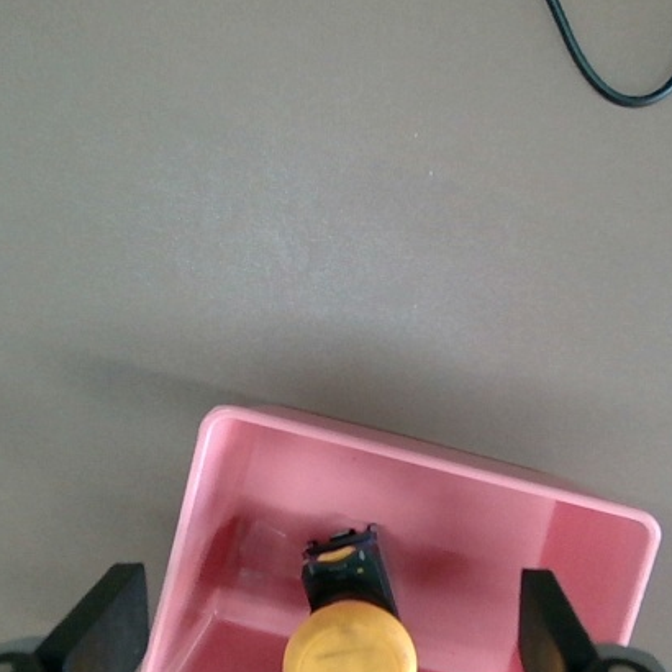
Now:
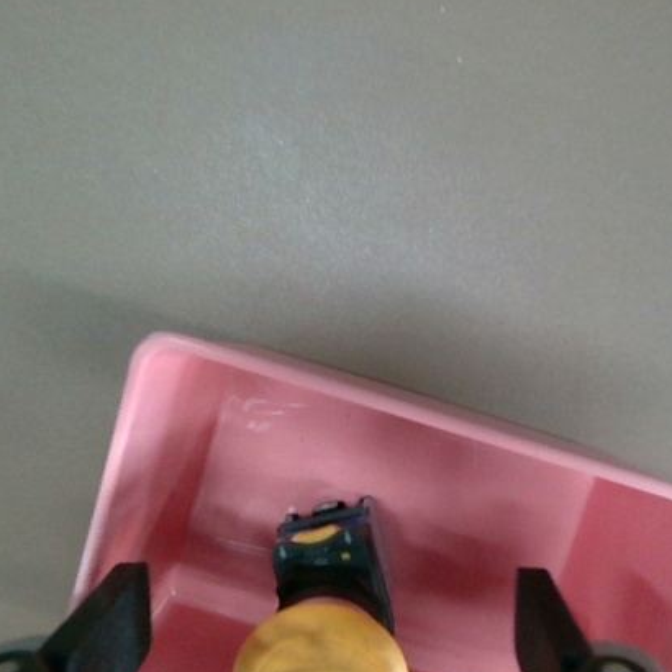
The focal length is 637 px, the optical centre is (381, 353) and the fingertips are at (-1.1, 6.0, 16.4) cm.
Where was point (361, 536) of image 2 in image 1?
[372, 554]
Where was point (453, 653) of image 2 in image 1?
[447, 650]
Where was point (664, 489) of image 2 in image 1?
[610, 507]
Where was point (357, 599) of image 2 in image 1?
[373, 600]
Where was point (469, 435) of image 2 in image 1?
[453, 472]
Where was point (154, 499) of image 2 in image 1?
[208, 534]
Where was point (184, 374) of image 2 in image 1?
[232, 435]
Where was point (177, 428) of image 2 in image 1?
[225, 477]
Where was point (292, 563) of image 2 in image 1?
[319, 578]
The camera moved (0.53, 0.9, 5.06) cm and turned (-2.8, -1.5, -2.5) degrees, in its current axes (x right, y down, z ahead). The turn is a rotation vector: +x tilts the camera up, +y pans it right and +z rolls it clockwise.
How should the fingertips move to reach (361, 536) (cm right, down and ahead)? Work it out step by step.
Same point in image 1: (372, 554)
Lens distortion: small
Without the rotation = (372, 554) rotated by (2.8, 1.5, 2.5) degrees = (381, 520)
Parallax in x = 381 - 361 = 20 px
Pixels from centre = 381 - 381 = 0 px
Depth = (focal length * move right - pixels from centre * move ahead) / parallax = (637 * 0.53 - 0 * 5.06) / 20 = (337.61 - 0) / 20 = 337.61 / 20 = 16.9 cm
Right of the camera = (x - centre x) * depth / focal length = (361 - 381) * 16.9 / 637 = -0.5 cm
Down from the camera = (y - centre y) * depth / focal length = (536 - 353) * 16.9 / 637 = 4.9 cm
Offset = (right, down, depth) - fingertips = (-0.5, 4.9, 16.9) - (-1.1, 6.0, 16.4) = (0.6, -1.1, 0.5) cm
Would closing now pinch that exact spot? maybe
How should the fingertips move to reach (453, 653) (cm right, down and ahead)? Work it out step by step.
Same point in image 1: (447, 650)
Lens distortion: small
Without the rotation = (447, 650) rotated by (2.8, 1.5, 2.5) degrees = (450, 617)
Parallax in y = 617 - 653 = -36 px
Pixels from centre = 617 - 353 = 264 px
Depth = (focal length * move down - pixels from centre * move ahead) / parallax = (637 * 0.9 - 264 * 5.06) / (-36) = (573.3 - 1335.84) / (-36) = -762.54 / (-36) = 21.2 cm
Right of the camera = (x - centre x) * depth / focal length = (453 - 381) * 21.2 / 637 = 2.4 cm
Down from the camera = (y - centre y) * depth / focal length = (653 - 353) * 21.2 / 637 = 10.0 cm
Offset = (right, down, depth) - fingertips = (2.4, 10.0, 21.2) - (-1.1, 6.0, 16.4) = (3.5, 4.0, 4.8) cm
Would closing now pinch that exact spot? no
